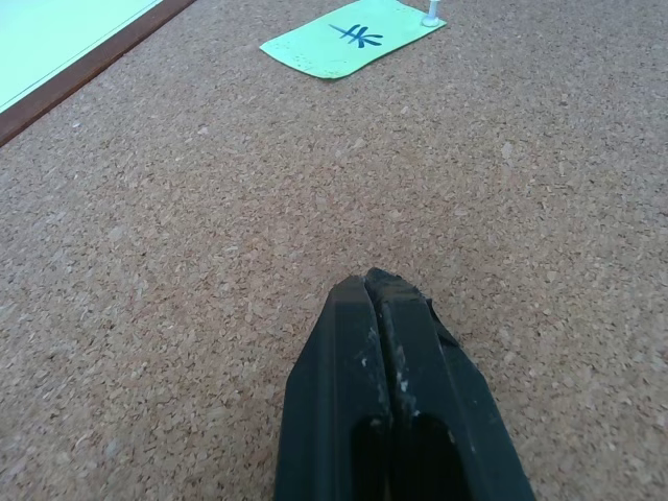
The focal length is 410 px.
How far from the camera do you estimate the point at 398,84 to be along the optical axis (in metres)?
0.16

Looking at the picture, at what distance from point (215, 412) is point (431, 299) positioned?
0.06 metres

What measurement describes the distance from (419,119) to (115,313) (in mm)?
118

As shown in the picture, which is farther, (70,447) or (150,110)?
(150,110)

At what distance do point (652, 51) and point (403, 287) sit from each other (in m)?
0.16

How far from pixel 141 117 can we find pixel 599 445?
18.5cm

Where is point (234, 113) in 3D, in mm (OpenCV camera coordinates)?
(-40, -56, 163)

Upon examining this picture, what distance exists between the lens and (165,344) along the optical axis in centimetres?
10.4

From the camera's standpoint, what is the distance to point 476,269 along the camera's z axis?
0.358 ft

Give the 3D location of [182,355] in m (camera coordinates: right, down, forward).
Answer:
(-0.038, 0.025, 0.102)

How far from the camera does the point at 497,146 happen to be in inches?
5.38

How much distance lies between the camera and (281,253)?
0.12 m

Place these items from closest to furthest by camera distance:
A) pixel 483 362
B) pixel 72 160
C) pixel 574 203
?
pixel 483 362 < pixel 574 203 < pixel 72 160

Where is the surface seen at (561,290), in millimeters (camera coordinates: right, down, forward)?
(57, 9, 104)

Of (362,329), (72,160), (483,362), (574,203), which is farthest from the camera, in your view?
(72,160)

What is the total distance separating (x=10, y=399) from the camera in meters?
0.10

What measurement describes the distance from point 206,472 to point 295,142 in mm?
107

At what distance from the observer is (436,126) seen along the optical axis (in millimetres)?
146

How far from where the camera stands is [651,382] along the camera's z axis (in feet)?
0.29

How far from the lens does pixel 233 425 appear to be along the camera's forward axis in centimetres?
9.1

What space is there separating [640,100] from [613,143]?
0.03m

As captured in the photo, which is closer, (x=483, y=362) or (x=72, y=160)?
(x=483, y=362)
